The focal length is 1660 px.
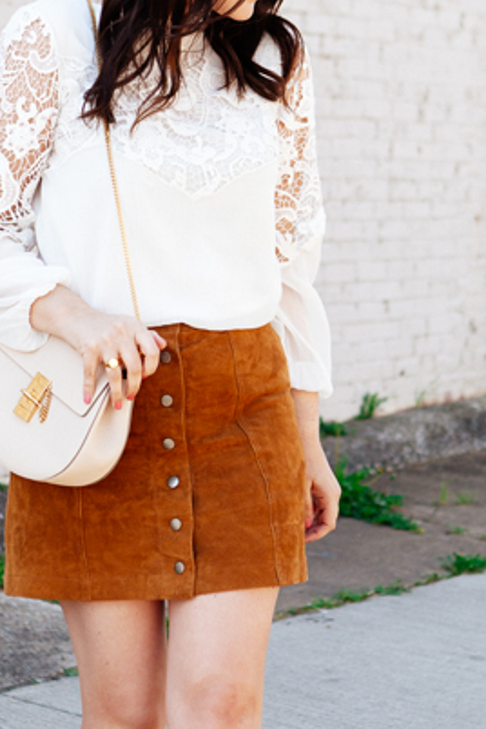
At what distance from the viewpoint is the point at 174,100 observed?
8.07ft

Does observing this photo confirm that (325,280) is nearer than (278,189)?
No

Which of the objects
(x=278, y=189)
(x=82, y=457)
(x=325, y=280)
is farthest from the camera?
(x=325, y=280)

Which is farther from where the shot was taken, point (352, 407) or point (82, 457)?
point (352, 407)

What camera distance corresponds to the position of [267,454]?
2.47 metres

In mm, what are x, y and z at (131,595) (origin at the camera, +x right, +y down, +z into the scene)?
(-160, 332, 2389)

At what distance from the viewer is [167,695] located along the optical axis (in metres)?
2.42

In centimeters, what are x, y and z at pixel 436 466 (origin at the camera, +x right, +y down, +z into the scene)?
(87, 46, 747)

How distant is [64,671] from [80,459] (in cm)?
233

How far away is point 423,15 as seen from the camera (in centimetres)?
782

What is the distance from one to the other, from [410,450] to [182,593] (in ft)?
17.0

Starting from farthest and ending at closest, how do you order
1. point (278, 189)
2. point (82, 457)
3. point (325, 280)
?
1. point (325, 280)
2. point (278, 189)
3. point (82, 457)

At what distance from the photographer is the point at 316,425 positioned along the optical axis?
2.75 m

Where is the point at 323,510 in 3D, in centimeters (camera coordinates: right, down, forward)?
(13, 24, 273)

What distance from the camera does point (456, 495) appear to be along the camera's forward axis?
6.90m

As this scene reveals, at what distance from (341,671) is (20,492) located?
7.62 feet

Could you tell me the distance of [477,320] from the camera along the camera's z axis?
8.36 meters

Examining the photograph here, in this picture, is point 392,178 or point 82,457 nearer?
point 82,457

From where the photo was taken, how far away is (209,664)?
7.80ft

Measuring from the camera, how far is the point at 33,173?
2.46 metres

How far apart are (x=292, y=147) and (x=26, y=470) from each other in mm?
727

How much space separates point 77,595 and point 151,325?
1.34ft

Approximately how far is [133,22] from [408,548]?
3.86 meters
